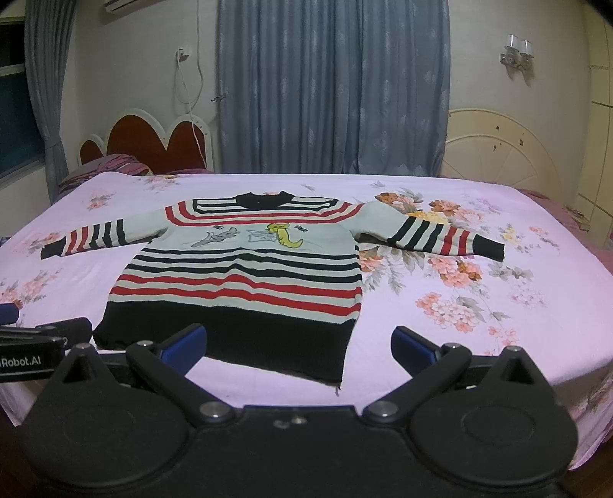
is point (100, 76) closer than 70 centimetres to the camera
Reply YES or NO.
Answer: NO
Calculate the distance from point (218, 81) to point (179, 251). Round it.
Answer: Around 177 centimetres
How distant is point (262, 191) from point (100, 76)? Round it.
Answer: Around 232 centimetres
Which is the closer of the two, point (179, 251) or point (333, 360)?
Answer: Point (333, 360)
